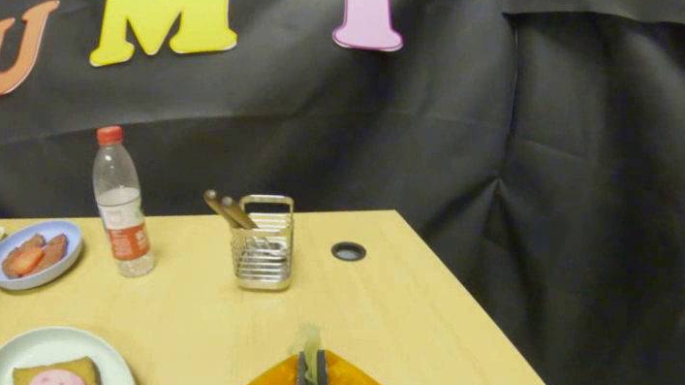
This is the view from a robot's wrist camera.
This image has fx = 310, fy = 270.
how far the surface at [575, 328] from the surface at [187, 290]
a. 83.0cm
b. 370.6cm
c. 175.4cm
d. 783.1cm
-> a.
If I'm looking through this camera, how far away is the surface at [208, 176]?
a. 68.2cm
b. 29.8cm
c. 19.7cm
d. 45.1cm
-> a.
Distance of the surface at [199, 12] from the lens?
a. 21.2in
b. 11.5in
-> a.
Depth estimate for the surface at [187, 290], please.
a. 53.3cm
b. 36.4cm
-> b.
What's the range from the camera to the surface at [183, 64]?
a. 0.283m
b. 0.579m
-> b.
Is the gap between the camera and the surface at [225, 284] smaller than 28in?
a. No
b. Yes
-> b.
